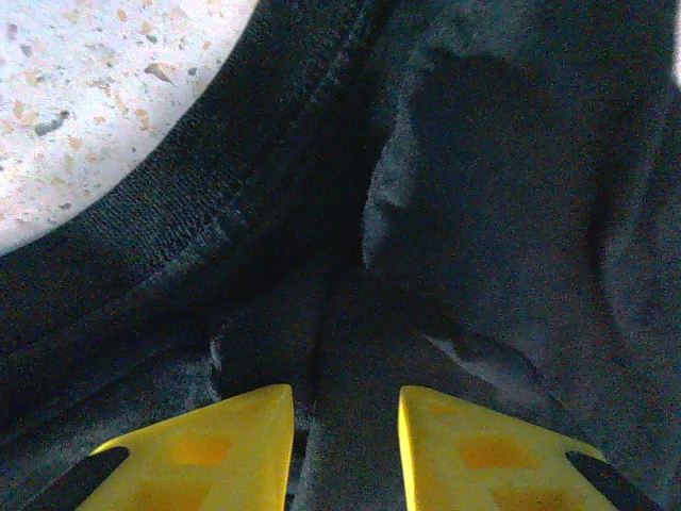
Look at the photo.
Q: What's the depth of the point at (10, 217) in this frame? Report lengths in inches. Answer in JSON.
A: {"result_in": 3.5}
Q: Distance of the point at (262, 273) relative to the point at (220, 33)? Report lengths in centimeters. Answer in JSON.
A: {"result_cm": 5.3}
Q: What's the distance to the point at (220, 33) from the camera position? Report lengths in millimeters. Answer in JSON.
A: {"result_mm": 89}
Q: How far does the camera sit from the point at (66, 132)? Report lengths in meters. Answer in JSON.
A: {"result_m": 0.087}
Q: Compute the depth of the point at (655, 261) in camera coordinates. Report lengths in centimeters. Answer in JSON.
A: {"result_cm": 12.1}
